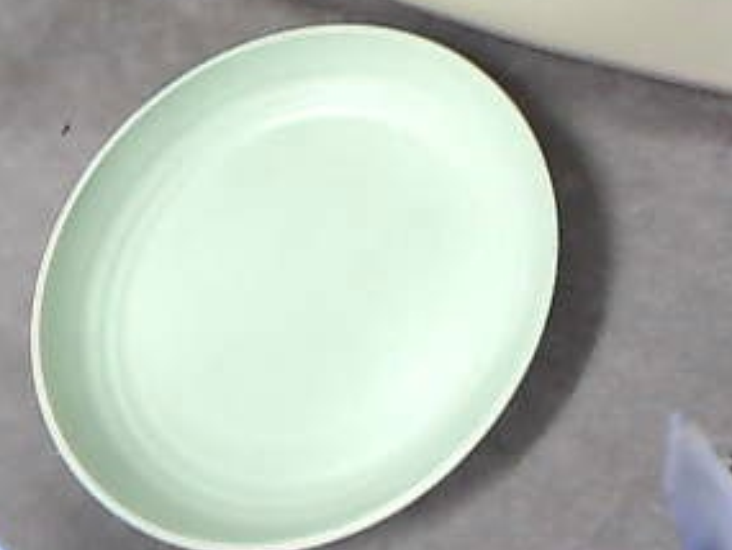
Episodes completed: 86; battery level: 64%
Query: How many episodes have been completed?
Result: 86 episodes
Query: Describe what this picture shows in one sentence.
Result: An empty pale green plate with a light rim sits on a grey surface, with part of a cream-coloured object at the top right and a bluish, pointed shape at the lower right edge.
Query: Distance of the plate at <304, 289> from the lens? Use a full sentence.
Result: The z-distance from the camera to the plate at <304, 289> is 419 mm.
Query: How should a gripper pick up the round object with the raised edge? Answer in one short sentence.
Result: Pinch it gently by the rim and keep it level while lifting.
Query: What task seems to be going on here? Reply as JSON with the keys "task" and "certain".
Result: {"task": "possibly picking up the plate or placing something on it", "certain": false}
